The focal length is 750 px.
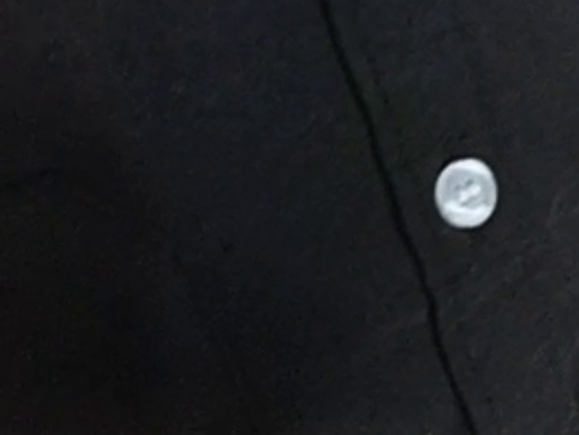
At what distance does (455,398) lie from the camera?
130 mm

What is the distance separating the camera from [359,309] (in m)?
0.12

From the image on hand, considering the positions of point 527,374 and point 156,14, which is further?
point 527,374

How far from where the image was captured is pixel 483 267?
0.425 ft

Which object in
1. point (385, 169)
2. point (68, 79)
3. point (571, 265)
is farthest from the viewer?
point (571, 265)

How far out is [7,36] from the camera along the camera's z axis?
9.5cm

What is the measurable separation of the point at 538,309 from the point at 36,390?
9.2cm

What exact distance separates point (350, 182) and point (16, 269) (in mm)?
53

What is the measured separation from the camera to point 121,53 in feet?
0.33

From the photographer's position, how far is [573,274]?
5.81 inches

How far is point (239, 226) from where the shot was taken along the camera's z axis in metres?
0.11

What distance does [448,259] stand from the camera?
126 millimetres

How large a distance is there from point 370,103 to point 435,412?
56 mm

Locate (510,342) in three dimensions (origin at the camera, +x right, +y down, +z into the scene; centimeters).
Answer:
(4.0, 2.4, 13.4)

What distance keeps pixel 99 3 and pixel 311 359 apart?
6.2 cm

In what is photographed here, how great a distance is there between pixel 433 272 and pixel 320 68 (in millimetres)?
39

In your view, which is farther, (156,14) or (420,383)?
(420,383)

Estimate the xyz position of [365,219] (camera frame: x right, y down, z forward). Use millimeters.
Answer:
(12, 0, 119)

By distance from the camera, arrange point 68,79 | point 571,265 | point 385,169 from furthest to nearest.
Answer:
point 571,265 → point 385,169 → point 68,79

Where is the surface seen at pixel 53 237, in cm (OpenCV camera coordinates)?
(-3.3, 0.3, 10.1)

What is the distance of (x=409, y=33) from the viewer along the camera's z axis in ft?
0.39

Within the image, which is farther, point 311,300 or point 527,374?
point 527,374

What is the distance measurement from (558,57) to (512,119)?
0.73 inches
